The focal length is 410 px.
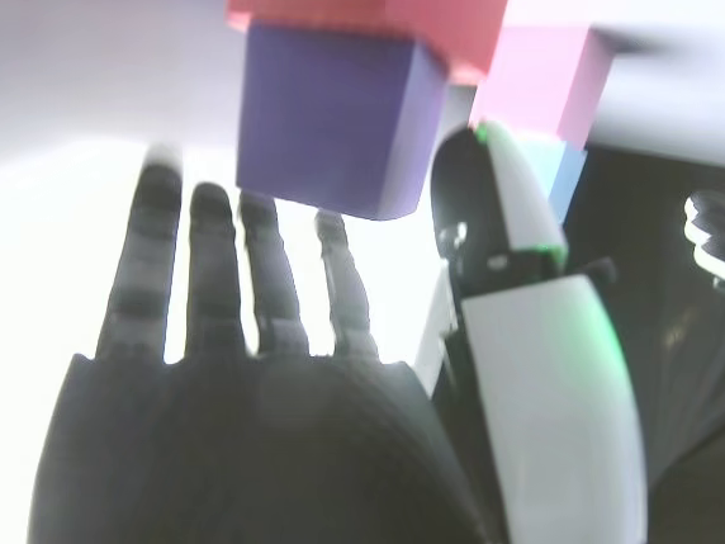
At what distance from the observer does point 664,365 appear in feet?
2.195

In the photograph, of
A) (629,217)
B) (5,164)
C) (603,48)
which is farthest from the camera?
(629,217)

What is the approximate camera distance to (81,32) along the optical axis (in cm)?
18.9

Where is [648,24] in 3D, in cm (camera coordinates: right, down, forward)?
(14.2, -12.3, 20.4)

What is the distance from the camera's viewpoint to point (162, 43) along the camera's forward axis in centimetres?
21.8

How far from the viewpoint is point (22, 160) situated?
184 millimetres

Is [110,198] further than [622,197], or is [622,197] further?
[622,197]

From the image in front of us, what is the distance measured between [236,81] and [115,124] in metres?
0.078

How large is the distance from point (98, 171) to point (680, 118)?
473 millimetres

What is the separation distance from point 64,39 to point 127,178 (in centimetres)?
6.9

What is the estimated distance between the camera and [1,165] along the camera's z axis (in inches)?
7.03

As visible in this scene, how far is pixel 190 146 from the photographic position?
0.806 feet

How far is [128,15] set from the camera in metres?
0.202

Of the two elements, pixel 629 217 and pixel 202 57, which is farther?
pixel 629 217

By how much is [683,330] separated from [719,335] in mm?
47

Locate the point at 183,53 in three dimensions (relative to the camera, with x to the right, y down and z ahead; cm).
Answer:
(-10.0, -12.2, 22.7)

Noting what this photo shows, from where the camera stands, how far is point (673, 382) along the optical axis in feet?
2.170

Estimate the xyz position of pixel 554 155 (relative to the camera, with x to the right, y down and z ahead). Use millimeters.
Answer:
(125, -76, 272)

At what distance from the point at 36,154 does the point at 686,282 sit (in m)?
0.810

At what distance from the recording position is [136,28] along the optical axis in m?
0.206

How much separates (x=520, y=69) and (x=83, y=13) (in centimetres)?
24.8

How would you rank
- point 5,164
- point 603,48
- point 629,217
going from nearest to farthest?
point 5,164 < point 603,48 < point 629,217

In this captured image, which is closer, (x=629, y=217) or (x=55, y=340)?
(x=55, y=340)
